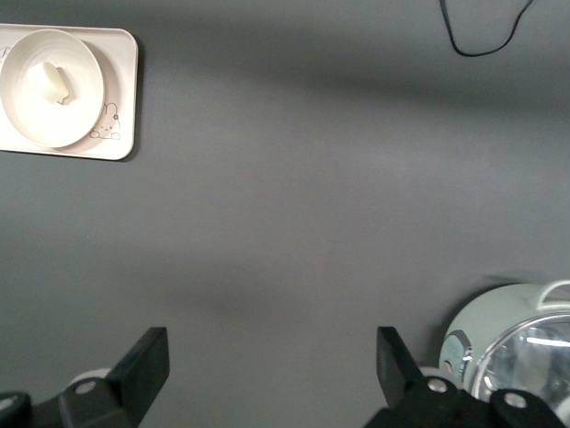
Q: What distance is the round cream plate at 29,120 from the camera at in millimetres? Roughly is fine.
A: 650 mm.
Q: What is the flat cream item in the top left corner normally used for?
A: Carrying or serving food
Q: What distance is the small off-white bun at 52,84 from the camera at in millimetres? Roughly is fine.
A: 603 mm.
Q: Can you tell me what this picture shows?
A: A grey surface holds a cream tray with a plate and a small off-white item on it, a pale green appliance with a clear lid sits at the lower right, and two black gripper fingers reach in from the bottom.
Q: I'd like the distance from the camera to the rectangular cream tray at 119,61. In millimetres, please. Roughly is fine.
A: 617 mm.
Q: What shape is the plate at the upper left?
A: Round
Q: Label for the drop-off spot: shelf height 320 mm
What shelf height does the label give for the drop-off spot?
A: 320 mm
